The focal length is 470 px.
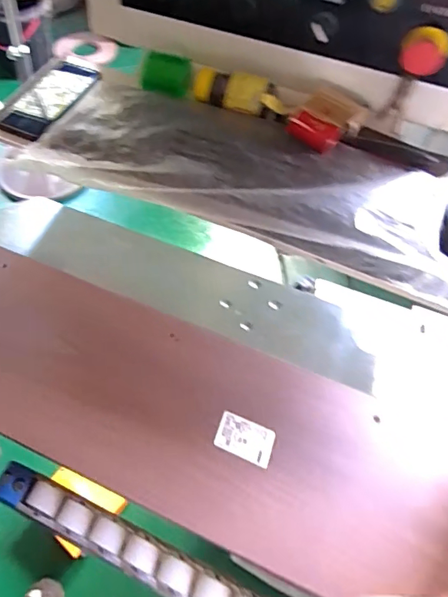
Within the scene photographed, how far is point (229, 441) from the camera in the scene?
0.550 metres

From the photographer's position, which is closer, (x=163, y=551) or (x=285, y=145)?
(x=163, y=551)

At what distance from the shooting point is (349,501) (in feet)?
1.751

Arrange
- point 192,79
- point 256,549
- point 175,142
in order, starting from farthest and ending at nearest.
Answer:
point 192,79, point 175,142, point 256,549

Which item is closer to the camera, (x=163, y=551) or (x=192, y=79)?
(x=163, y=551)

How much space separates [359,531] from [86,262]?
44.2cm

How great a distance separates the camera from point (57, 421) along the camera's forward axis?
0.523 meters

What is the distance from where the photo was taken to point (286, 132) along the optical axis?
596 millimetres

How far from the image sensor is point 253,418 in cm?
56.9

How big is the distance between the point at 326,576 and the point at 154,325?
12.13 inches

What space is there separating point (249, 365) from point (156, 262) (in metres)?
0.186

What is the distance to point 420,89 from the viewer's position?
0.575 metres

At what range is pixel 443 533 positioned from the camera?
532 mm

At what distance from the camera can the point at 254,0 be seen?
21.88 inches

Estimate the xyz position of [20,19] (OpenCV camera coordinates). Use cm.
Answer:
(-91.4, -126.0, 184.7)

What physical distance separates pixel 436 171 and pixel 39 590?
51.91 inches

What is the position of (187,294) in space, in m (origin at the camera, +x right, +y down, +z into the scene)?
(-0.053, -0.009, 0.631)

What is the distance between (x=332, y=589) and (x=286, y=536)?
0.175 feet

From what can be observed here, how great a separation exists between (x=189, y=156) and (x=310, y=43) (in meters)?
0.223

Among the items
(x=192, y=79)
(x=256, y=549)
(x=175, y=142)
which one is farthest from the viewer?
(x=192, y=79)

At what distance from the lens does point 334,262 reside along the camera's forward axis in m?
0.520

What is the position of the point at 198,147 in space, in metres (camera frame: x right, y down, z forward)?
(-0.033, -0.187, 0.553)

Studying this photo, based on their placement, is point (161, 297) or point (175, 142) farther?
point (161, 297)
